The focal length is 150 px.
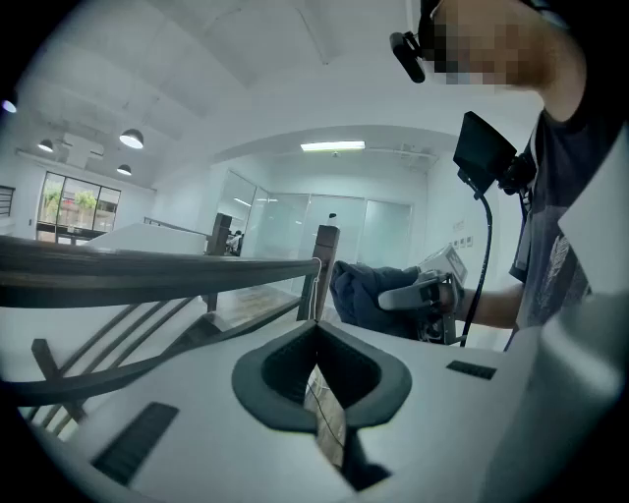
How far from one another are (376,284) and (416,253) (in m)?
2.79

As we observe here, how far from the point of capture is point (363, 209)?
2.74 m

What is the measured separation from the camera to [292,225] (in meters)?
3.24

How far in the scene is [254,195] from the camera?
3.36 metres

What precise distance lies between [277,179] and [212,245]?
2570mm

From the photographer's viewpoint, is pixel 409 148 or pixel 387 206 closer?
pixel 409 148

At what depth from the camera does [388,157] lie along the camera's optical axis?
8.069ft

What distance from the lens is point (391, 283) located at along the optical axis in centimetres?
18.4

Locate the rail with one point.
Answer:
(148, 269)

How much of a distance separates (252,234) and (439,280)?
12.198ft

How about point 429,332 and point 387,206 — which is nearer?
point 429,332

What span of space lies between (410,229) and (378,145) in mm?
1553

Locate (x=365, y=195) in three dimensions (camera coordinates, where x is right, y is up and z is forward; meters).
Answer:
(0.968, 1.082, 2.716)

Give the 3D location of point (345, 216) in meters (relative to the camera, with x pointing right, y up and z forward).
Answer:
(0.591, 0.666, 2.846)

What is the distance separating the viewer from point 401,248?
8.296 ft

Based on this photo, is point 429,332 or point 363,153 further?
point 363,153

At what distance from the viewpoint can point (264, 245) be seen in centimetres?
342.8

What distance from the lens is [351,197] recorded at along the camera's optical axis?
282.7 centimetres
